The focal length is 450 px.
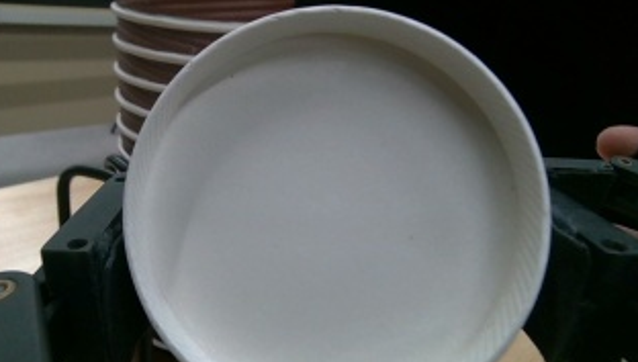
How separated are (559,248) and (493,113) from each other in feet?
0.085

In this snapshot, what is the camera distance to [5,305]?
61mm

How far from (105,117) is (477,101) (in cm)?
172.3

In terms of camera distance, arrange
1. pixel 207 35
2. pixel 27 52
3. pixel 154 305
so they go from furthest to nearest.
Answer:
pixel 27 52 > pixel 207 35 > pixel 154 305

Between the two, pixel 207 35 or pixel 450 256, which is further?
pixel 207 35

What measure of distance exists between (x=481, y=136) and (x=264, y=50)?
0.043 meters

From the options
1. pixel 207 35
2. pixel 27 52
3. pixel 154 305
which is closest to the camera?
pixel 154 305

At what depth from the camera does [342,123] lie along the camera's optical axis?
0.282 ft

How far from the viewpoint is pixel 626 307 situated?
7.6 centimetres

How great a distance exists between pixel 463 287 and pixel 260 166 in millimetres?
43

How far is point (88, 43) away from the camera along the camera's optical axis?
1437 millimetres

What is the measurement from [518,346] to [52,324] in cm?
34.7

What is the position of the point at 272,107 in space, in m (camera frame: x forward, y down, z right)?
(0.085, -0.014, -0.009)

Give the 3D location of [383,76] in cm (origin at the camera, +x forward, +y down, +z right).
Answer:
(8.6, -2.0, 1.2)

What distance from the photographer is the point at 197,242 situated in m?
0.083

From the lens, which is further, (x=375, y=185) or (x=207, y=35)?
(x=207, y=35)

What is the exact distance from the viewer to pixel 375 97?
0.086 metres

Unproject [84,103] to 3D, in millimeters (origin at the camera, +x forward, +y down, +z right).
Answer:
(1497, -276, -829)

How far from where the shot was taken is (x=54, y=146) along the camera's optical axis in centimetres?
211.2

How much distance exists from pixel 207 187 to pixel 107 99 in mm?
1685

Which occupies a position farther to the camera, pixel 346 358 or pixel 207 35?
pixel 207 35

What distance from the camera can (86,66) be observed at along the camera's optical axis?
146.1 cm

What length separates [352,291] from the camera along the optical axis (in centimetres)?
8.4
